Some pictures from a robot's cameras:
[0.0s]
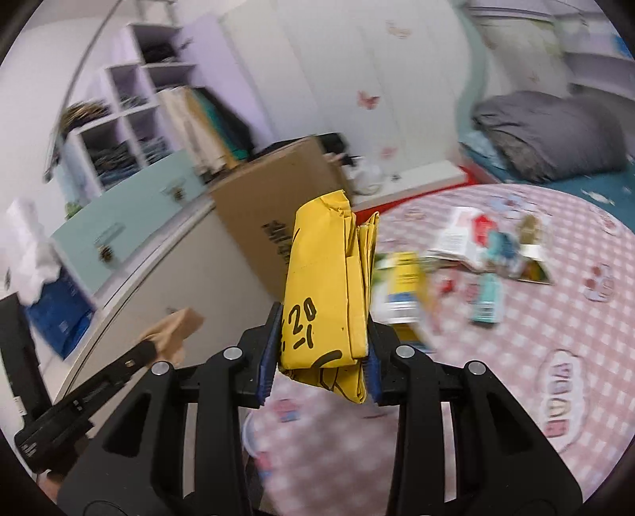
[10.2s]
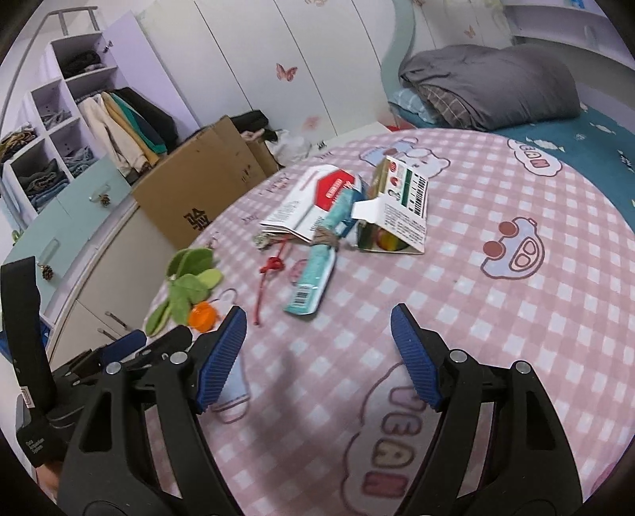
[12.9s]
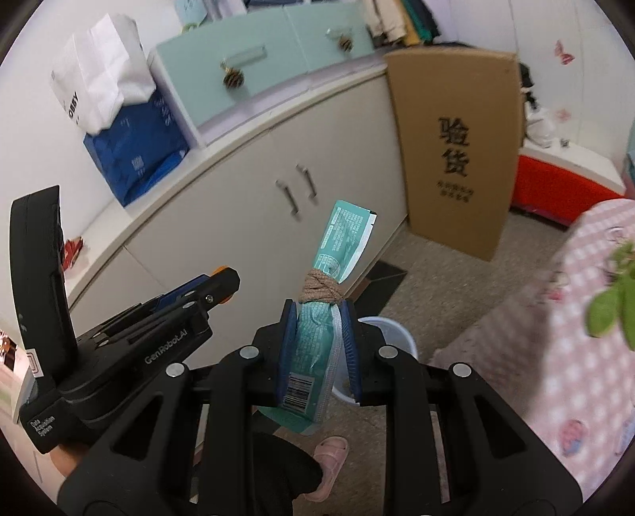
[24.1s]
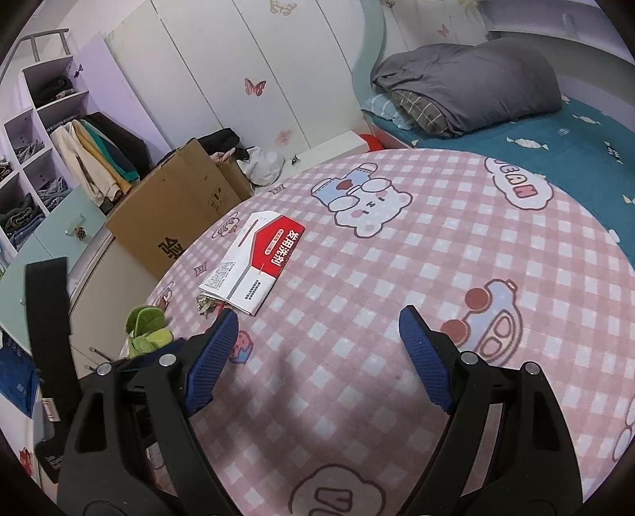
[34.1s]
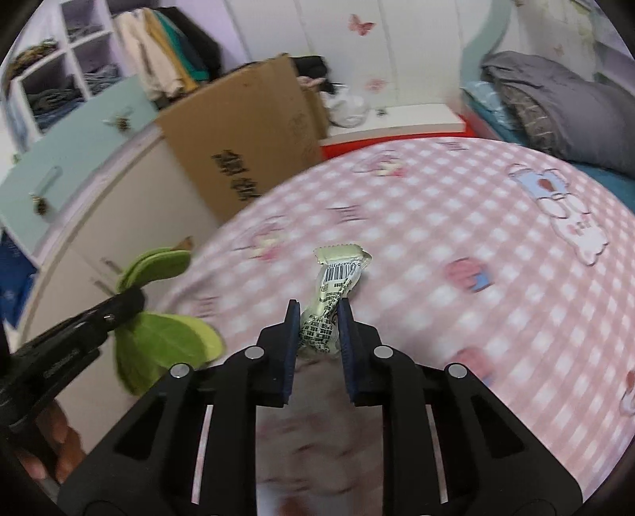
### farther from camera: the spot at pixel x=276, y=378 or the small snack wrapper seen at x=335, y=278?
the small snack wrapper seen at x=335, y=278

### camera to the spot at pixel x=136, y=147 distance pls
27.4 inches

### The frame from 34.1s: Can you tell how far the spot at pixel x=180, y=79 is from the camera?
28.0 inches

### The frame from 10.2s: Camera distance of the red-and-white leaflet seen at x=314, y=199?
9.9 inches

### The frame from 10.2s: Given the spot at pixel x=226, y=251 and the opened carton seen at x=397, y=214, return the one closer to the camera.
the opened carton seen at x=397, y=214

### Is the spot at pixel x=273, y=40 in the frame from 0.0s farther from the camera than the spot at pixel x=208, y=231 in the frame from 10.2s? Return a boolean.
true

